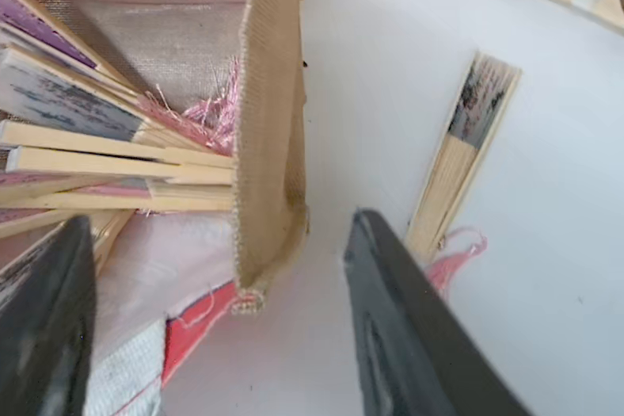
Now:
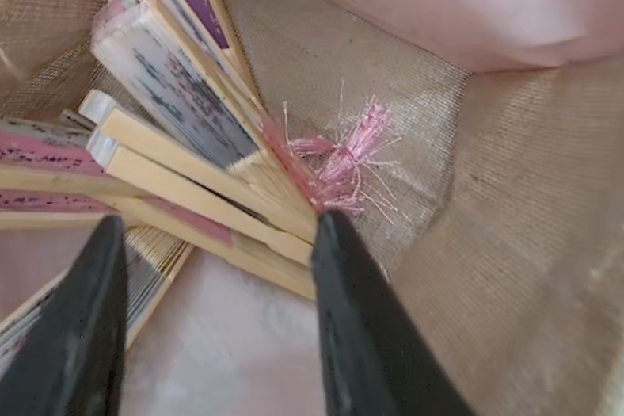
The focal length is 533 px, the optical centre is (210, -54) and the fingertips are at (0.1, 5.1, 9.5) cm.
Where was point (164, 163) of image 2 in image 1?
[66, 148]
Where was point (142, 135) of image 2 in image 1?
[39, 133]
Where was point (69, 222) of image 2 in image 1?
[11, 230]
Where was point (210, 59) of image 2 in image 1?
[80, 74]
